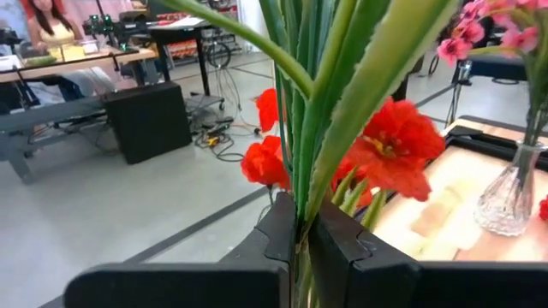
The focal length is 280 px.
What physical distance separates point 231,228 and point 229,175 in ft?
1.921

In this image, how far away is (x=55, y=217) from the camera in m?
1.837

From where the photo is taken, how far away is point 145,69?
8.441 feet

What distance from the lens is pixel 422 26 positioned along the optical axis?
0.062 metres

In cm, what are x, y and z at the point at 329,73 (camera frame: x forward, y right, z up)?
(7.7, 1.5, 2.3)

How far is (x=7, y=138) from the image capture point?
2.074 m

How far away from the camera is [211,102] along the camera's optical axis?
3.369 m

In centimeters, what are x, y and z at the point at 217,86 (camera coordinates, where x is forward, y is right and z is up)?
(410.5, -86.8, 103.7)

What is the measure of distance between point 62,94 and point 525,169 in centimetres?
292.3

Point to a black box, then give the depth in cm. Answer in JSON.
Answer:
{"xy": [147, 120], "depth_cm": 230.5}

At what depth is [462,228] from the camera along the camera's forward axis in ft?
1.441

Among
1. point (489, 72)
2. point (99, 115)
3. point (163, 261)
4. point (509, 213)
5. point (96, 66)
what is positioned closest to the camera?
point (509, 213)

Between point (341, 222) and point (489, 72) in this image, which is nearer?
point (341, 222)

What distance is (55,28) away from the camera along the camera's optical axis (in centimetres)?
240.3

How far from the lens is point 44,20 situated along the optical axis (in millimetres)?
2349

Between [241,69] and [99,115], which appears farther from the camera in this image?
[241,69]

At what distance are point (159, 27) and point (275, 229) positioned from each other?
315.9 centimetres

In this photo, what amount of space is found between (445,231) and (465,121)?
0.471 meters
